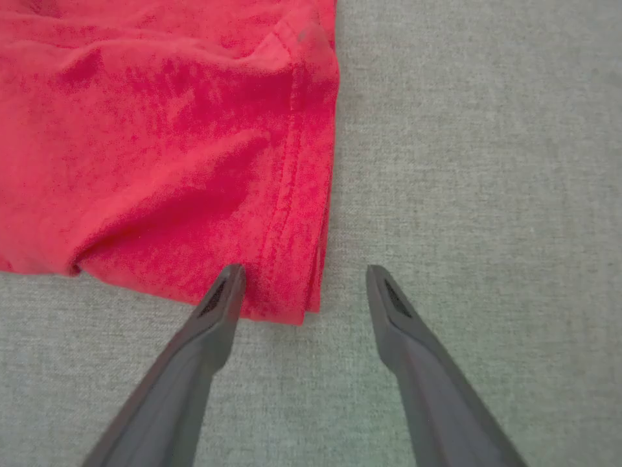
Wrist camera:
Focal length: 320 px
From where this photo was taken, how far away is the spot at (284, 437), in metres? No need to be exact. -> 0.11 metres.
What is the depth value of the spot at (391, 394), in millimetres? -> 112 millimetres.
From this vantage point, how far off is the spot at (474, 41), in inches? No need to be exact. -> 6 inches.
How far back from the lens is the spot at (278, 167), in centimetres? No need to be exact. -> 11 centimetres.
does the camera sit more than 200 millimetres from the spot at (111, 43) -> Nope.
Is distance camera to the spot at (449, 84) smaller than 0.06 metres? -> Nope.
